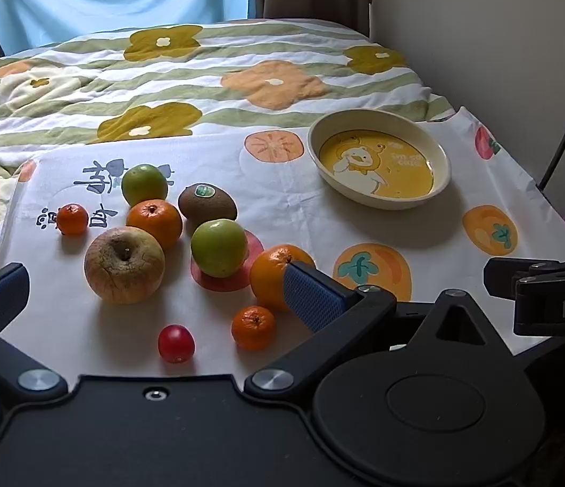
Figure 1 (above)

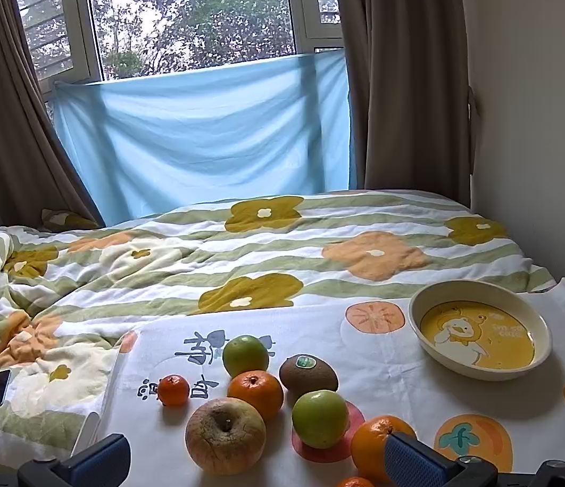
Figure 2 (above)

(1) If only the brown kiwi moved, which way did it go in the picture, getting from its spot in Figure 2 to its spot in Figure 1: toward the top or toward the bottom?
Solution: toward the top
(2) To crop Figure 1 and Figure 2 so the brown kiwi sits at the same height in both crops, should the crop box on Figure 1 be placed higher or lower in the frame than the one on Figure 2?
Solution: higher
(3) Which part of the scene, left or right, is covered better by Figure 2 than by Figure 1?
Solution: left
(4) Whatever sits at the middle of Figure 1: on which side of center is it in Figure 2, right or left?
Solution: right
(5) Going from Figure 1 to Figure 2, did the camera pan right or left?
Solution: left
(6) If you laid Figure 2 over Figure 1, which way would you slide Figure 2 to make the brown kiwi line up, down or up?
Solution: up
